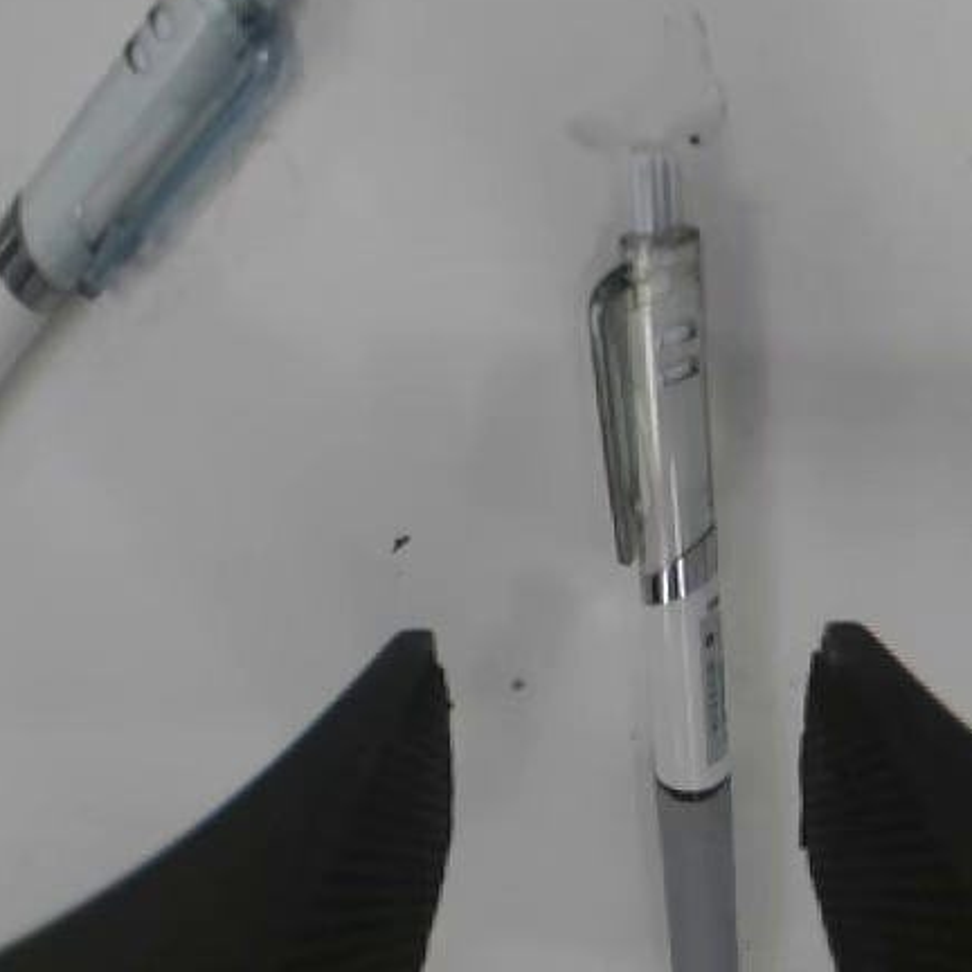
(1) How far would the fingers have to move in a straight line to touch the grey-gripped pen located at (678, 673)? [meters] Just the number.
Solution: 0.045
